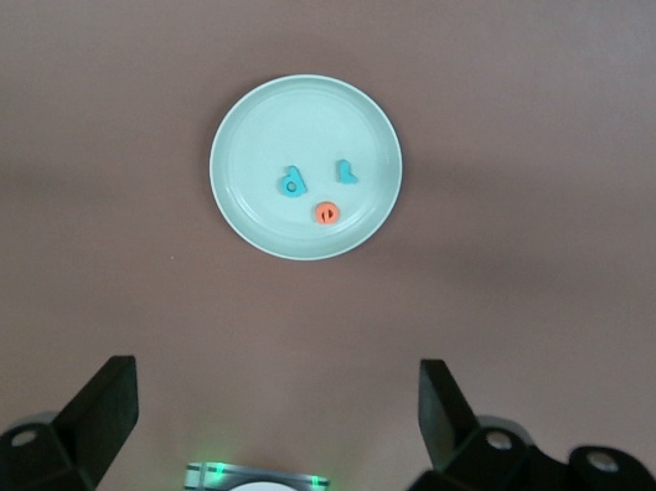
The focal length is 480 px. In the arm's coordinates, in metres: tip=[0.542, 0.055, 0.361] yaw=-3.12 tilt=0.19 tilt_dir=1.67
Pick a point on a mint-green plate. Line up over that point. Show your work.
Mint-green plate: at (304, 122)
Going straight down, the gripper lands at: (295, 151)
Gap right in the image: about 0.011 m
Gap up in the image: about 0.030 m
Image right, in the arm's axes = (cos(yaw), sin(yaw)) = (cos(-3.12), sin(-3.12)) = (-1.000, -0.022)
Image up, in the arm's axes = (-sin(yaw), cos(yaw)) = (0.022, -1.000)
Move = gap right * image right + gap up * image up = 0.011 * (-1.000, -0.022) + 0.030 * (0.022, -1.000) = (-0.010, -0.030) m
New position = tip + move = (0.542, 0.055) + (-0.010, -0.030) = (0.532, 0.025) m
Distance to move = sqrt((-0.010)^2 + (-0.030)^2) = 0.032 m
Lined up already (within 0.02 m)? 0.032 >= 0.02, so no
